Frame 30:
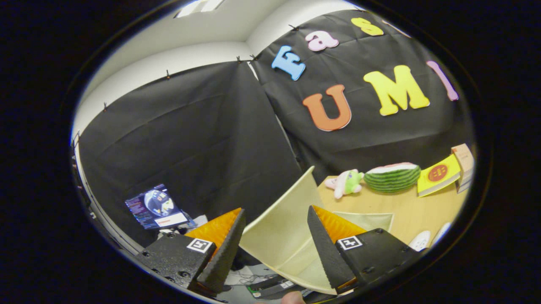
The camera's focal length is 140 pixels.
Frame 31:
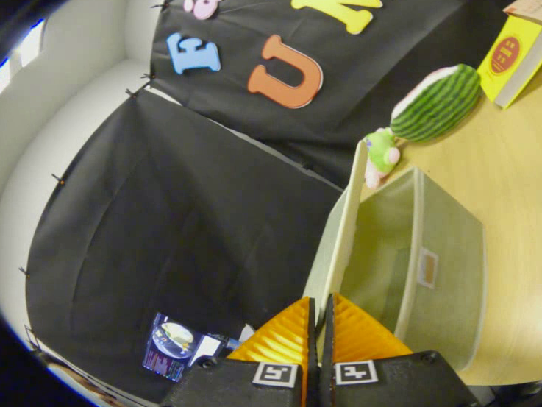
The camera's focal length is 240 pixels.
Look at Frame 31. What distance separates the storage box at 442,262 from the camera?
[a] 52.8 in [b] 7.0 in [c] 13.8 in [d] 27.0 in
[b]
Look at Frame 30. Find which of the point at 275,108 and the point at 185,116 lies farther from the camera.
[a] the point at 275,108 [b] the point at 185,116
[a]
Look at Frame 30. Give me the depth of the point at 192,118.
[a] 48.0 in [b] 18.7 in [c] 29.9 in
[c]
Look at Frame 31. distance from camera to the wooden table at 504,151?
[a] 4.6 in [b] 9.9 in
[b]
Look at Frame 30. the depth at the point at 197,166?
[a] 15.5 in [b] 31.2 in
[b]
